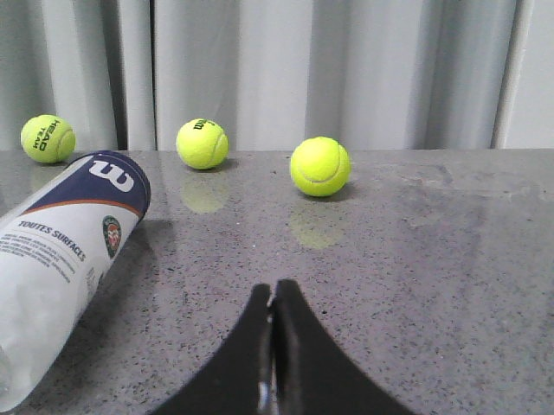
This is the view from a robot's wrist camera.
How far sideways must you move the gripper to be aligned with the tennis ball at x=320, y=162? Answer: right by 4cm
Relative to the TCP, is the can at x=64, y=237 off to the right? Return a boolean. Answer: false
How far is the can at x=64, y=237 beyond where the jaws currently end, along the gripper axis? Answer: ~12cm
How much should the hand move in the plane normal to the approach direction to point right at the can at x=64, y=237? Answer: left by 12cm, then down by 4cm
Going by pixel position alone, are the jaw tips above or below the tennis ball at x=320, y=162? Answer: below
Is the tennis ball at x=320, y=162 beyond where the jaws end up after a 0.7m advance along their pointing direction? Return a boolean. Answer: false
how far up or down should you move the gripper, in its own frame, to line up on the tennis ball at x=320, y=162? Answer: down by 5cm
